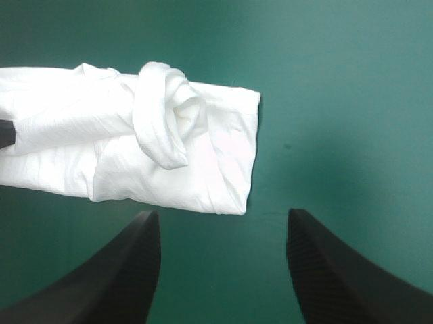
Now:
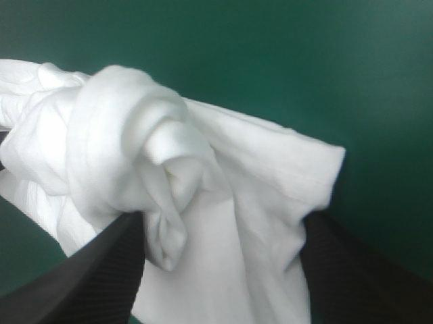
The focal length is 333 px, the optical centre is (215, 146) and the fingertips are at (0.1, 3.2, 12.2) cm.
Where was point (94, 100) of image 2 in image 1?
[149, 76]
